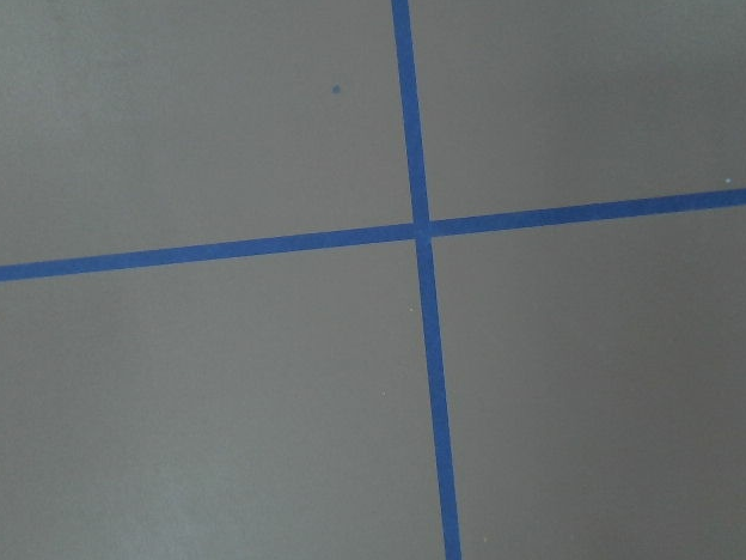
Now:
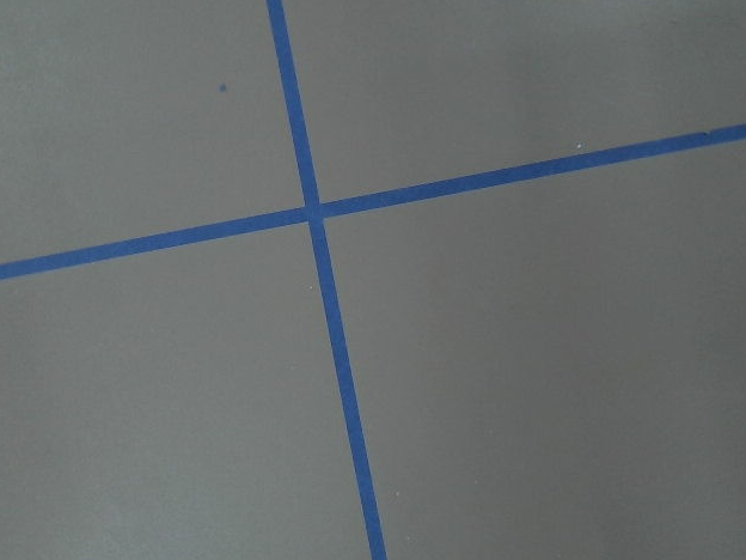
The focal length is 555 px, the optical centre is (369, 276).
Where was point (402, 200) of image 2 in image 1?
[520, 224]
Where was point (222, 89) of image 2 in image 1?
[336, 90]
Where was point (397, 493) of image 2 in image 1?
[484, 541]
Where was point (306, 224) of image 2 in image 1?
[413, 241]
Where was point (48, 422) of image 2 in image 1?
[126, 425]
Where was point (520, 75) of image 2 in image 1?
[667, 96]
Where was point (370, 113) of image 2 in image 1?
[493, 126]
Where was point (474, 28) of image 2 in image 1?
[619, 39]
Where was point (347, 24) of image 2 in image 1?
[477, 27]
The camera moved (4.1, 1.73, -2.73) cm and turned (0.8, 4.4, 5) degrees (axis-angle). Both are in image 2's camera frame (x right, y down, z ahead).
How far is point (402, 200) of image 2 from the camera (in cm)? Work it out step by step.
Match in image 1: (520, 224)
Lens distortion: small
Without the rotation = (520, 224) rotated by (-0.8, -4.4, -5) degrees = (470, 222)
Parallax in x = 470 - 402 = 68 px
Pixels from centre = 470 - 369 = 101 px
Depth = (focal length * move right - pixels from centre * move ahead) / parallax = (555 * 4.1 - 101 * (-2.73)) / 68 = (2275.5 - (-275.73)) / 68 = 2551.23 / 68 = 37.5 cm
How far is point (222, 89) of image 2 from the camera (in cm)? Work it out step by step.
Match in image 1: (336, 90)
Lens distortion: small
Without the rotation = (336, 90) rotated by (-0.8, -4.4, -5) degrees = (277, 102)
Parallax in x = 277 - 222 = 55 px
Pixels from centre = 277 - 369 = -92 px
Depth = (focal length * move right - pixels from centre * move ahead) / parallax = (555 * 4.1 - (-92) * (-2.73)) / 55 = (2275.5 - 251.16) / 55 = 2024.34 / 55 = 36.8 cm
